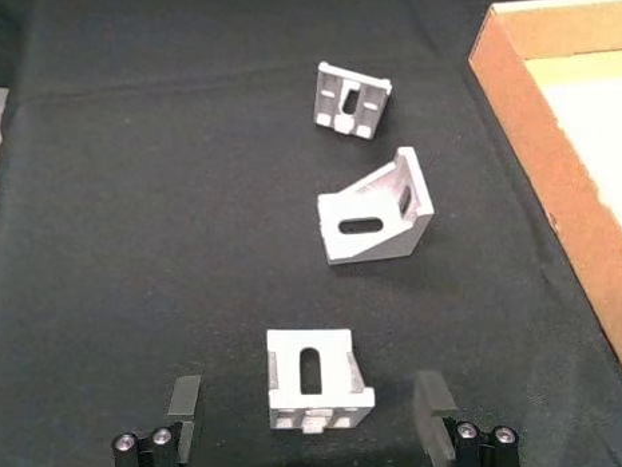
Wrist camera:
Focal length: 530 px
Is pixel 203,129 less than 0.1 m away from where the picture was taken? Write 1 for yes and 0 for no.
0
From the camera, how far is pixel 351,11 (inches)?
13.4 in
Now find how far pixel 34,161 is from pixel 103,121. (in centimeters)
4.2 cm
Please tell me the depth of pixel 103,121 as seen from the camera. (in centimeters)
27.8 cm
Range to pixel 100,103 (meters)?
0.284 m
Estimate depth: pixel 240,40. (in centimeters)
31.8 cm
